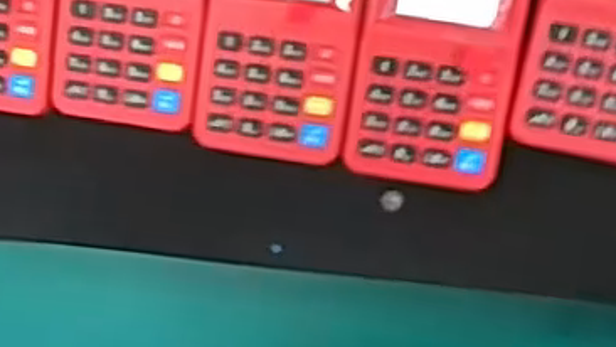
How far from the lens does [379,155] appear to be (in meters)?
0.400

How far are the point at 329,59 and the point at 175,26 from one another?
6.4 cm

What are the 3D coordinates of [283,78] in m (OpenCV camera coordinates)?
(-0.010, -0.038, 0.397)

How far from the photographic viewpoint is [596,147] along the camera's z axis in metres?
0.392

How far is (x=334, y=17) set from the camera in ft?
1.280

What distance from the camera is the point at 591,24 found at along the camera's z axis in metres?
0.384

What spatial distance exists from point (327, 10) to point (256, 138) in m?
0.059

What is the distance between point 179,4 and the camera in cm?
39.6

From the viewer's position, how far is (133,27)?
401 mm

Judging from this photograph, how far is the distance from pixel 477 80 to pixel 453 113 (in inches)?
0.63

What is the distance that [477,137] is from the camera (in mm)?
394

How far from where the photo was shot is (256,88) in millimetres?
399

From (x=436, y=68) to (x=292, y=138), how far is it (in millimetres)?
64

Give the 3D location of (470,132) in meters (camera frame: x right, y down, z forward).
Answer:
(0.064, -0.016, 0.394)

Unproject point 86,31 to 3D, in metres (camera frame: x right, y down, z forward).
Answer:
(-0.092, -0.059, 0.404)

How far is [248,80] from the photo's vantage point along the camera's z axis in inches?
15.70
